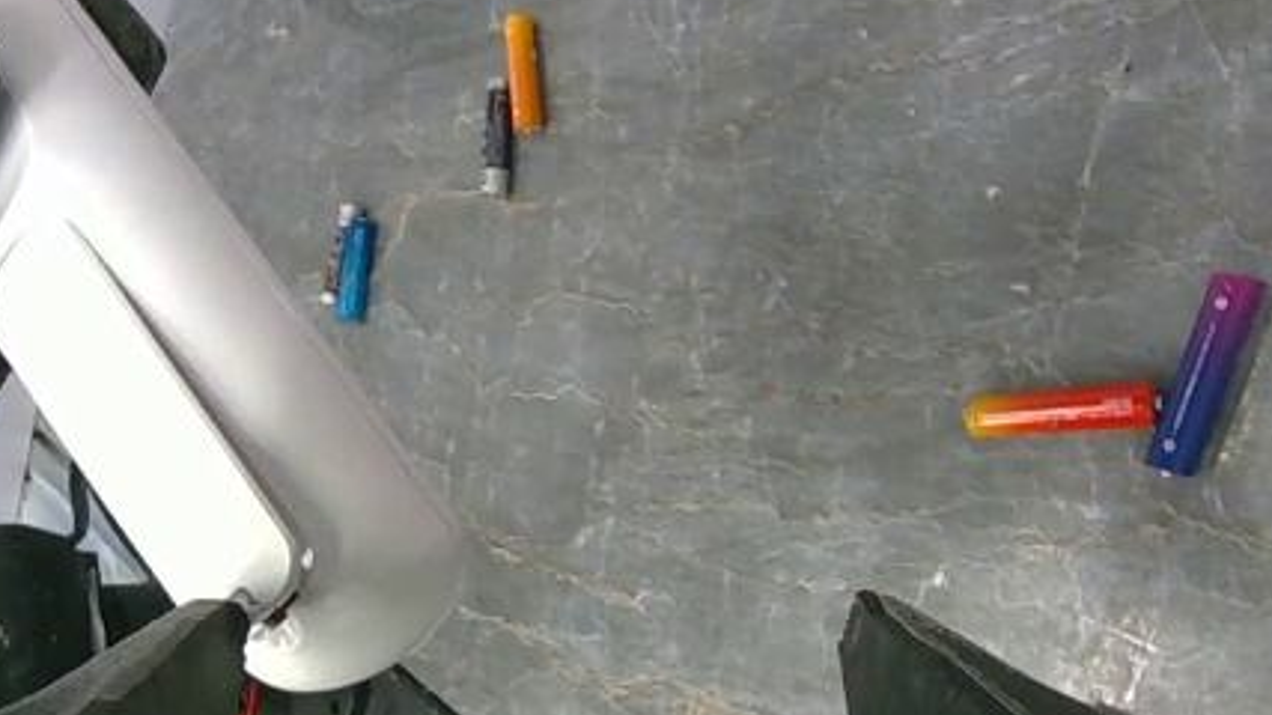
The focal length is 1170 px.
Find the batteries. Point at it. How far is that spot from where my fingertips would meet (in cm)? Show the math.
Where the fingertips would meet: at (534, 621), depth ≈ 14.9 cm
Batteries: at (1064, 409), depth ≈ 26.2 cm
Ahead = object depth − fingertip depth = 26.2 − 14.9 = 11.3 cm
Right of the fingertips ≈ 11.8 cm
Down from the fingertips ≈ -3.4 cm
Total distance = √(ahead² + right² + down²) = √(11.3² + 11.8² + (-3.4)²) = 16.7 cm
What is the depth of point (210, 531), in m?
0.154
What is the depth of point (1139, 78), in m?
0.262
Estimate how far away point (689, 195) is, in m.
0.359
